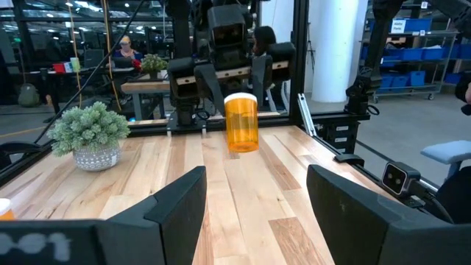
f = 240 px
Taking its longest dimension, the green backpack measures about 42.9 cm.
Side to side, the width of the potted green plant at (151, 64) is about 19.8 cm.
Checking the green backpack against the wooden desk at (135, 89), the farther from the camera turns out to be the green backpack.
